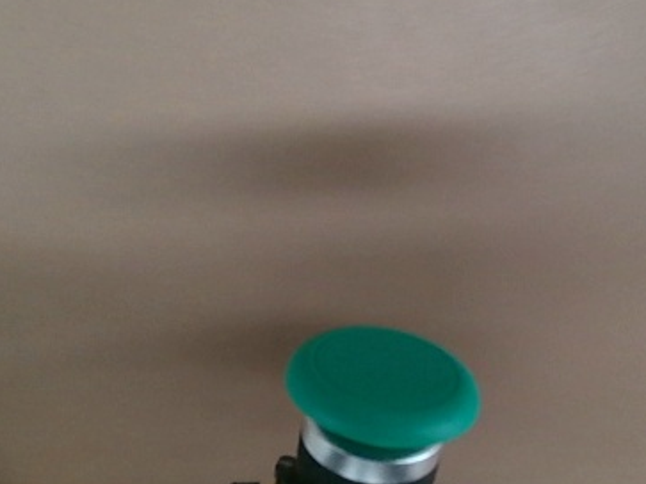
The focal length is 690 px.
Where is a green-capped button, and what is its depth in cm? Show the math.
Pixel: (381, 390)
Edges: (289, 368), (477, 411)
Span in the image = sqrt((477 - 289)**2 + (411 - 368)**2) = 193 px
Real span ~ 3.9 cm
Depth = focal length * real span / span in the image = 690 * 3.9 / 193 = 13.9 cm
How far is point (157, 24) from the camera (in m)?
0.293
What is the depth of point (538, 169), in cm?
30.6
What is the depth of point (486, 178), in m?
0.308
